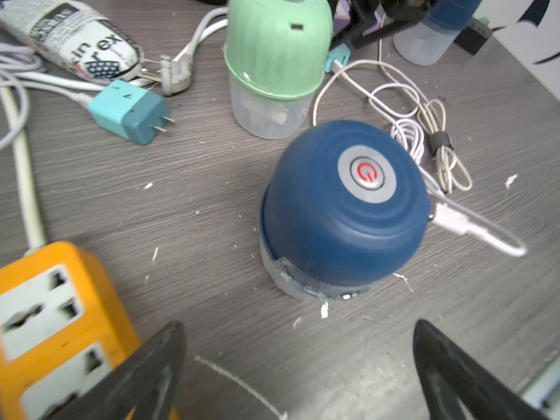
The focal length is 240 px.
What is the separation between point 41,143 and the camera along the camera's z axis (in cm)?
20.5

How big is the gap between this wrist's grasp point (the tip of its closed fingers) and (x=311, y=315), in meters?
0.10

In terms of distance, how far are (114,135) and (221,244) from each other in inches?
5.43

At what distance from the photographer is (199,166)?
0.22m

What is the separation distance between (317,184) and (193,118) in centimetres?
19.3

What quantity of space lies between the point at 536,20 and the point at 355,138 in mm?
694

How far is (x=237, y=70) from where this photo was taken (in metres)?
0.18

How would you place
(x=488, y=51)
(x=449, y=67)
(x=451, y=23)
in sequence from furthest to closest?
(x=488, y=51) > (x=449, y=67) > (x=451, y=23)

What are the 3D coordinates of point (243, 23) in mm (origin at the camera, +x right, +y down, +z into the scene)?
(-25, -120, 159)

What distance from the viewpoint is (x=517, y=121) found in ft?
1.16

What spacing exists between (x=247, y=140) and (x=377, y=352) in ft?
0.70

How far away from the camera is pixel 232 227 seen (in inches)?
8.03

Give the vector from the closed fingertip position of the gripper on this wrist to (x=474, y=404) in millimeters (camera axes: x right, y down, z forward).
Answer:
(47, 2, -35)

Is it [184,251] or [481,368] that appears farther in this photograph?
[184,251]

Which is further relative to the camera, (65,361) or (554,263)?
(554,263)

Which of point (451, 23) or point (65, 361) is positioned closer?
point (65, 361)

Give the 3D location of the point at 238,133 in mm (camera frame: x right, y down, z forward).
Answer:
(-43, -75, 245)

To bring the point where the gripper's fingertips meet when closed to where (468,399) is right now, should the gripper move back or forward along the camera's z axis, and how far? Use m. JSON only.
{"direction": "back", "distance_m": 0.033}

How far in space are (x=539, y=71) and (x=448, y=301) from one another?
59.9 cm

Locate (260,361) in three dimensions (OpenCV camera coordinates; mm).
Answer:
(-13, 98, 168)

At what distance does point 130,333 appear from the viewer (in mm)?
155

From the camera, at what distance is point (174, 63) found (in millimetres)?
234

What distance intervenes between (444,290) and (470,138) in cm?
22.6

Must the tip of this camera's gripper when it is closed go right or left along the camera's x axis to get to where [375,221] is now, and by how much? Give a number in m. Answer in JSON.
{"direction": "right", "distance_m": 0.034}

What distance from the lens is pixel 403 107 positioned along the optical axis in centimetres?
31.5

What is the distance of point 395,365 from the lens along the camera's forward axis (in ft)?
0.59

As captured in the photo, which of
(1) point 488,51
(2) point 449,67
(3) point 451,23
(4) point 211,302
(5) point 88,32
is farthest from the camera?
(1) point 488,51
